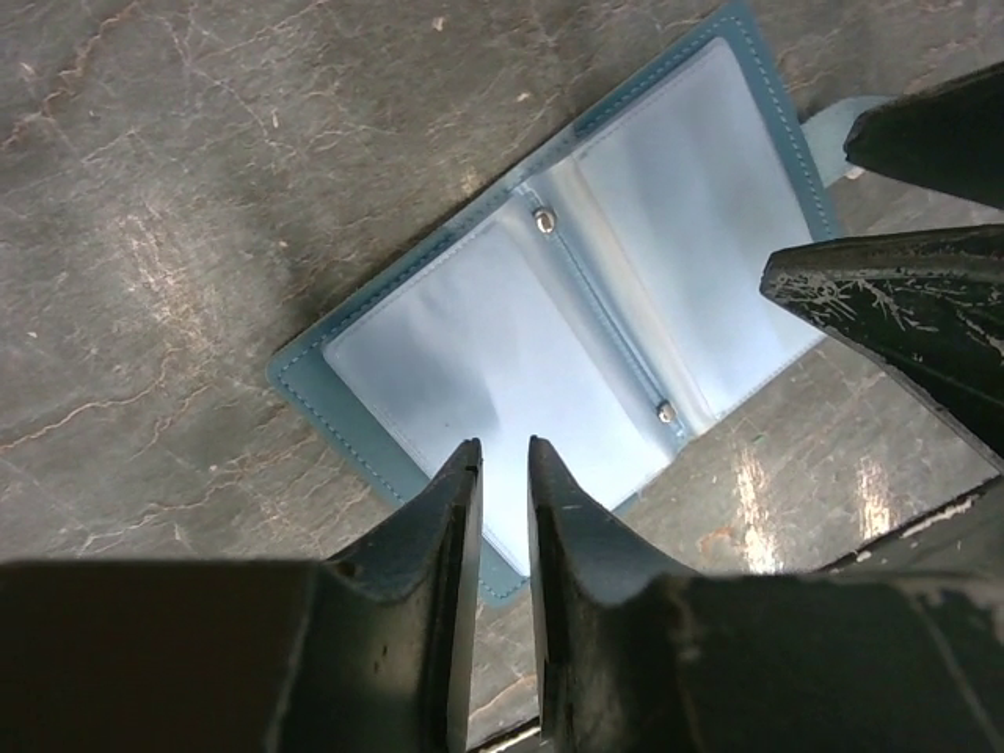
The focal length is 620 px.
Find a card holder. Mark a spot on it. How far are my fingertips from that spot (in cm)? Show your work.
Where the fingertips would meet: pixel (503, 459), depth ~ 14.9 cm
Card holder: pixel (584, 312), depth ~ 17.3 cm
Forward = object depth - fingertip depth = 17.3 - 14.9 = 2.4 cm
Right of the fingertips ~ 2.2 cm
Down from the fingertips ~ -3.8 cm
Total distance = sqrt(forward**2 + right**2 + down**2) = sqrt(2.4**2 + 2.2**2 + (-3.8)**2) = 5.0 cm
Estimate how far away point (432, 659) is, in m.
0.065
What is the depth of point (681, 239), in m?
0.176
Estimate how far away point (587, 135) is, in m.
0.161
